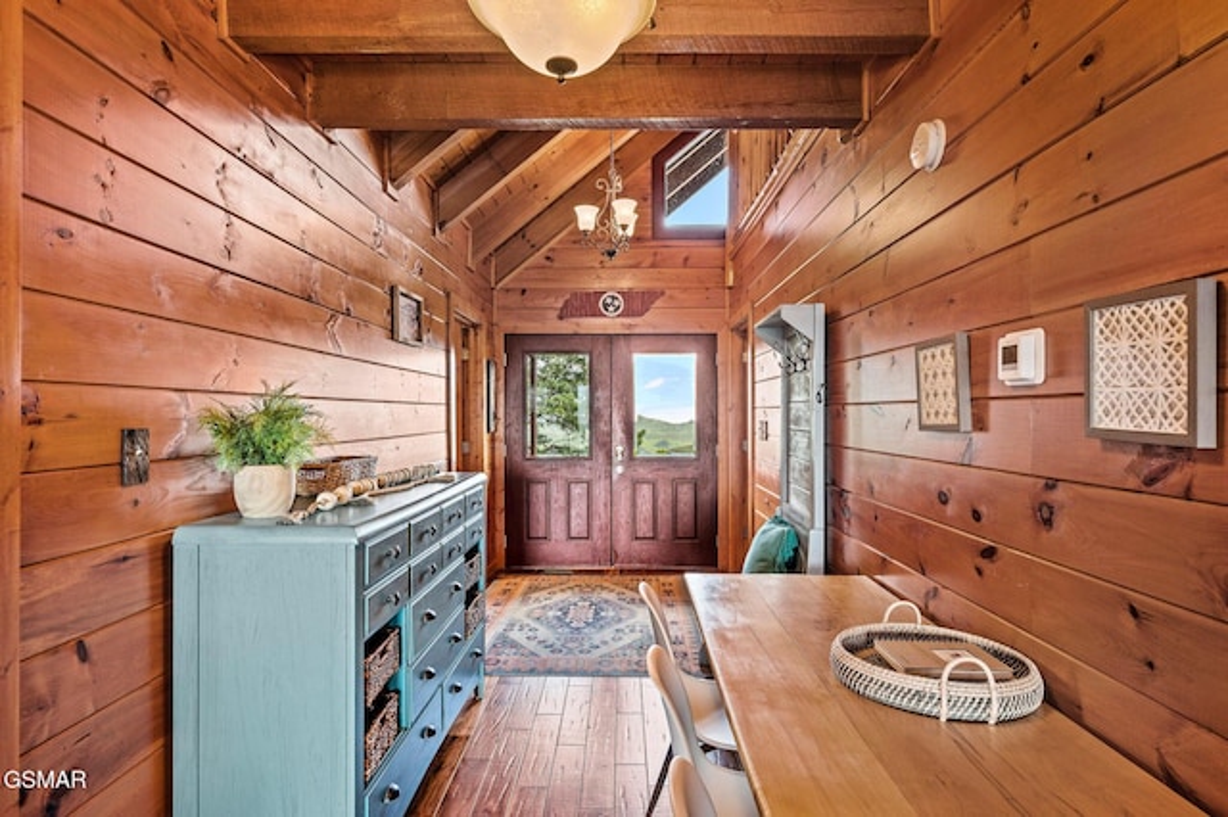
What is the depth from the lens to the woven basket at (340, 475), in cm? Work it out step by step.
Opposite edges: (296, 484), (377, 458)
Real span across the view ≈ 26.0 cm
Span in pixels = sqrt((377 - 296)^2 + (484 - 458)^2) = 85 px
Focal length ≈ 650 px
Depth = focal length * real span / span in pixels = 650 * 26.0 / 85 = 198.8 cm
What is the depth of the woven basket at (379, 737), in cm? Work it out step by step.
Opposite edges: (394, 691), (366, 783)
Real span across the view ≈ 27.6 cm
Span in pixels = sqrt((394 - 366)^2 + (783 - 691)^2) = 96 px
Depth = focal length * real span / span in pixels = 650 * 27.6 / 96 = 186.9 cm
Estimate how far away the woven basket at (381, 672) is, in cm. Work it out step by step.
Opposite edges: (396, 626), (366, 708)
Real span across the view ≈ 24.8 cm
Span in pixels = sqrt((396 - 366)^2 + (708 - 626)^2) = 87 px
Depth = focal length * real span / span in pixels = 650 * 24.8 / 87 = 185.3 cm
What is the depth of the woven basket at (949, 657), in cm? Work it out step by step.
Opposite edges: (842, 630), (1031, 714)
Real span across the view ≈ 35.9 cm
Span in pixels = sqrt((1031 - 842)^2 + (714 - 630)^2) = 207 px
Depth = focal length * real span / span in pixels = 650 * 35.9 / 207 = 112.7 cm
